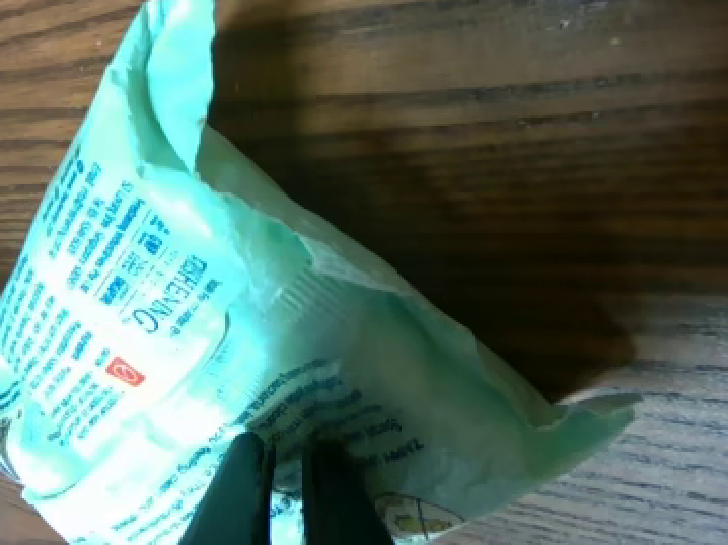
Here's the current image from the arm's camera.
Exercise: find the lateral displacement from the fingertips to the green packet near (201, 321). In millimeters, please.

left: 14 millimeters

